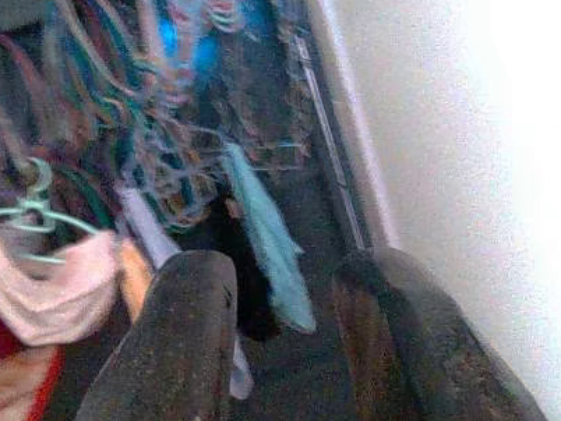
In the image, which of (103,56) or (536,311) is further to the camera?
(103,56)

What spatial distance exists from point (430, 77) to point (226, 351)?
57.4 cm

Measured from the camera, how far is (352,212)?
0.962 metres

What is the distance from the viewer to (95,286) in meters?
0.720

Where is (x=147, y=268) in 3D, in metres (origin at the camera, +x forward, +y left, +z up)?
(0.716, 0.171, -0.075)

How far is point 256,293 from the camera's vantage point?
3.038 ft

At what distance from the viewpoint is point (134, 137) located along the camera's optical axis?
32.62 inches

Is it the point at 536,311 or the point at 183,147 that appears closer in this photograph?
the point at 536,311

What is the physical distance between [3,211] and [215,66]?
14.85 inches

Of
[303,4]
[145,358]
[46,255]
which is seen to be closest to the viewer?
[145,358]

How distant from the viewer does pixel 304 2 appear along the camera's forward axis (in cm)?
89.0

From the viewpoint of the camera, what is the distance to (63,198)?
799 mm

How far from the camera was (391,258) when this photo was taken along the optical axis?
0.280 ft

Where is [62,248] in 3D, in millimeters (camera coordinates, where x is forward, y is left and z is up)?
(753, 297, -52)

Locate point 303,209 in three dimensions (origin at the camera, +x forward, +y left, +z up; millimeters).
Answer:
(951, -36, 0)

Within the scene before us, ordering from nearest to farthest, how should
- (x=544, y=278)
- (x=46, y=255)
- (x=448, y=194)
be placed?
(x=544, y=278), (x=448, y=194), (x=46, y=255)

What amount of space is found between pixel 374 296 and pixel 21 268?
754mm

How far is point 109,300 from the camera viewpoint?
2.415ft

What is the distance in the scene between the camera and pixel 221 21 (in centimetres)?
86.1

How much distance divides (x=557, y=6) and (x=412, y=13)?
0.223m

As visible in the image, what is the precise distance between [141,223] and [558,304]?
474mm

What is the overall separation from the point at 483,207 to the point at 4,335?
0.672 meters

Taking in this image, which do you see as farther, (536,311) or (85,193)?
(85,193)
